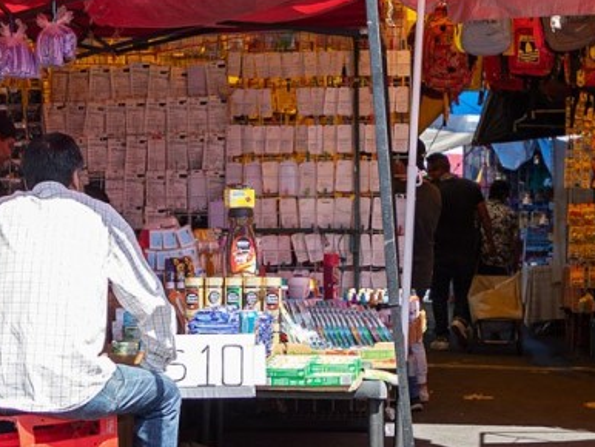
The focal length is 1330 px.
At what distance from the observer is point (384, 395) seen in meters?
6.37

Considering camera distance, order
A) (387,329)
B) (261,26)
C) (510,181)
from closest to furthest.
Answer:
(387,329), (261,26), (510,181)

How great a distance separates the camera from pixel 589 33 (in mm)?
10590

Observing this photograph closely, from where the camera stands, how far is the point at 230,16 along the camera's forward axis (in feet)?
28.0

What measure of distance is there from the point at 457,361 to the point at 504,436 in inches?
171

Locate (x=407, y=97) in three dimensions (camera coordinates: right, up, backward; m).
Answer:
(0.71, 0.81, -8.56)

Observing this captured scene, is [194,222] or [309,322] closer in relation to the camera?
[309,322]

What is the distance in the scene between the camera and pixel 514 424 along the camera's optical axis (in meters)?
9.48

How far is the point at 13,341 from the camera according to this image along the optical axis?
18.8 feet

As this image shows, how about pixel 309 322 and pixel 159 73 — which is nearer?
pixel 309 322

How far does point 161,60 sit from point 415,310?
2.60 meters

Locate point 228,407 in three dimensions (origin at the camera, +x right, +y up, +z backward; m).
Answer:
(-0.44, -1.18, -8.60)

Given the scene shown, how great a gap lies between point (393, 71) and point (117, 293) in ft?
10.5

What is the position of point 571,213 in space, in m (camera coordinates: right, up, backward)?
(3.00, 0.11, -14.48)

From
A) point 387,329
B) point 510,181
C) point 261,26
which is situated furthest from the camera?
point 510,181

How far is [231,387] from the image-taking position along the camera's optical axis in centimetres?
630

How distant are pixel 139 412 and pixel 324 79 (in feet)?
11.1

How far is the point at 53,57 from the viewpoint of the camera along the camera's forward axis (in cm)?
799

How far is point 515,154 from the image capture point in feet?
58.4

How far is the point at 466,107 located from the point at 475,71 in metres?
5.14

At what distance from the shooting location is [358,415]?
862 cm

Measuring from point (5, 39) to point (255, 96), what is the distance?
5.61 feet

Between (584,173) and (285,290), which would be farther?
(584,173)
